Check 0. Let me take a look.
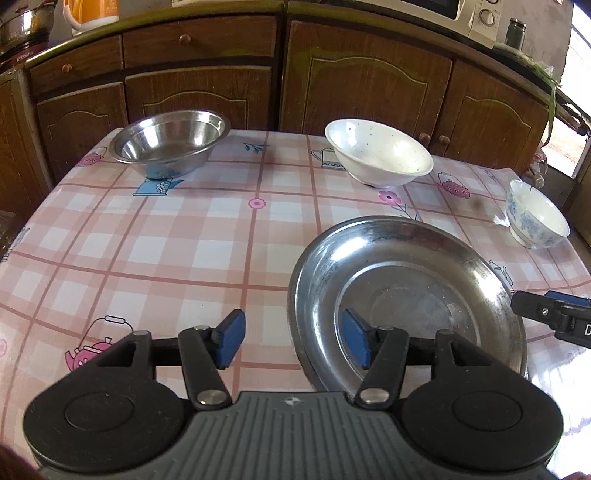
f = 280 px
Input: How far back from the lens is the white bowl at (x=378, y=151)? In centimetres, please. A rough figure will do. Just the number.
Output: 39
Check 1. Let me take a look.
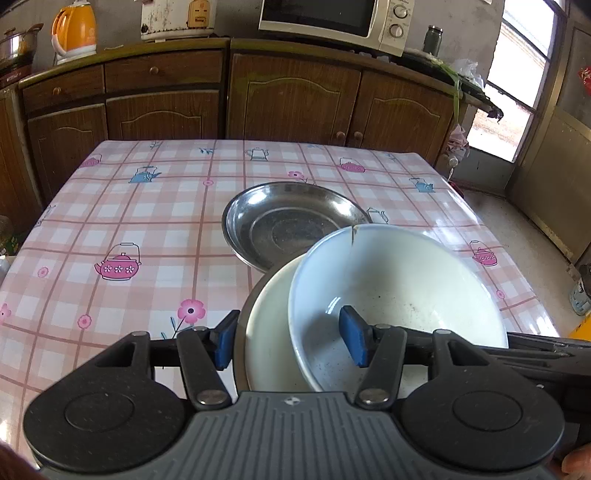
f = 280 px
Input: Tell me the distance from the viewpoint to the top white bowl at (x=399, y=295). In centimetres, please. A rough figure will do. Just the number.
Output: 16
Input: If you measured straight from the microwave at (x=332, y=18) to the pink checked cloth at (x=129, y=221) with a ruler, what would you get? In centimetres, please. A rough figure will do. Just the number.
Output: 71
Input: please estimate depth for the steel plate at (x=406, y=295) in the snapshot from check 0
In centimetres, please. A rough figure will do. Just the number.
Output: 22
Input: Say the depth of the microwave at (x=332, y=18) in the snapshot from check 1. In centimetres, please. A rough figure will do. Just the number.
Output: 55
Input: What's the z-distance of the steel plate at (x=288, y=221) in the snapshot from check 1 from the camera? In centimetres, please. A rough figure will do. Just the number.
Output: 38
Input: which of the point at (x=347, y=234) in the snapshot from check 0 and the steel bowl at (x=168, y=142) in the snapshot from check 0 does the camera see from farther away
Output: steel bowl at (x=168, y=142) in the snapshot from check 0
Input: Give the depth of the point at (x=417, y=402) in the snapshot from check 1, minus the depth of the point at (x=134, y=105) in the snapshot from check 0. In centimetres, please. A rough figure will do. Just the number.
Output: -47
